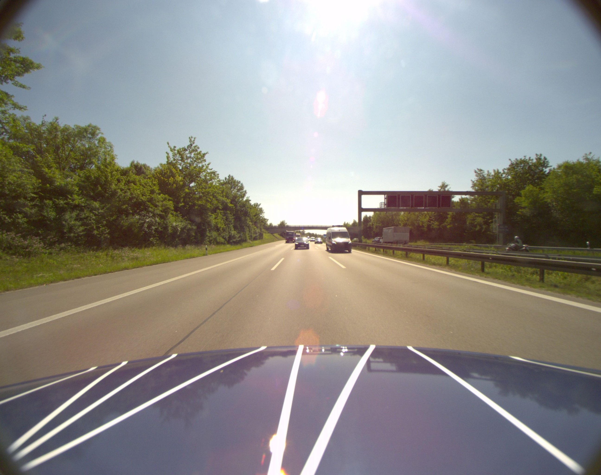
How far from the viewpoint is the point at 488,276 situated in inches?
330

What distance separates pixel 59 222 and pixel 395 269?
19.2m

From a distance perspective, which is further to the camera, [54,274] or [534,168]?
[534,168]

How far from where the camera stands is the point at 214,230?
1334 inches

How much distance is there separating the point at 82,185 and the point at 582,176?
1842 inches

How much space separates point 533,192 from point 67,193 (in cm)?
4637

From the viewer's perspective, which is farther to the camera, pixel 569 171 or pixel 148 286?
pixel 569 171

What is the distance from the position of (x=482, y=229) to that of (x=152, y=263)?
4527 cm

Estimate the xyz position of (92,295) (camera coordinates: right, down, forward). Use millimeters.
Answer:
(-6706, 1768, 6757)

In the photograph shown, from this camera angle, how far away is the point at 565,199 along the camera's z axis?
23.5 meters

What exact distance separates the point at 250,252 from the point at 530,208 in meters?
36.2

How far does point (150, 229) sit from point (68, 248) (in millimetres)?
6137

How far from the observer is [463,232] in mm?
39458

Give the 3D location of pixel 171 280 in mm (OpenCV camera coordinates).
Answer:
(-5542, 1702, 8948)

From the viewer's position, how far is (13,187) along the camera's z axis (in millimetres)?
10246

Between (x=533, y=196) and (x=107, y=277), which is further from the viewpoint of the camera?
(x=533, y=196)

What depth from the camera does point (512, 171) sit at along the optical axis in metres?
32.5

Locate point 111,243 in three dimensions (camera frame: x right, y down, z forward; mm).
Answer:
(-14204, 246, 15778)

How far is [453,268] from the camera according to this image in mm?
10539

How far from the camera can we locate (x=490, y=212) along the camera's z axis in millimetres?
30168

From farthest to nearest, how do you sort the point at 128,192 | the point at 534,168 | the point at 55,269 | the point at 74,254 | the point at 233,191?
the point at 233,191 → the point at 534,168 → the point at 128,192 → the point at 74,254 → the point at 55,269

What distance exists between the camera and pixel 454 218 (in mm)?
41612

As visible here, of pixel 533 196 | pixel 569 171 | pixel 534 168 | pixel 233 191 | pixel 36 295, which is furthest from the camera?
pixel 233 191
